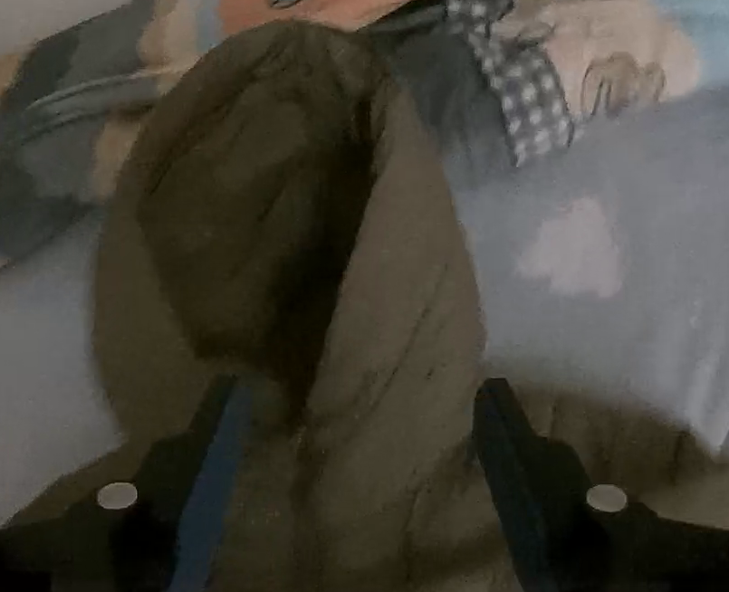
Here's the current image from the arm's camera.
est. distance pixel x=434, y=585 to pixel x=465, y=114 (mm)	345
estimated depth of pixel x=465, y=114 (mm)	428
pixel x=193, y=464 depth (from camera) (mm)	89
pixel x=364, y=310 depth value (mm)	306
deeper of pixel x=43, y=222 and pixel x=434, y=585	pixel x=43, y=222
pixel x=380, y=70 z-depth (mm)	324
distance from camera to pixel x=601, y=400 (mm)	335
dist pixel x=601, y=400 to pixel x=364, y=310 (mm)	169
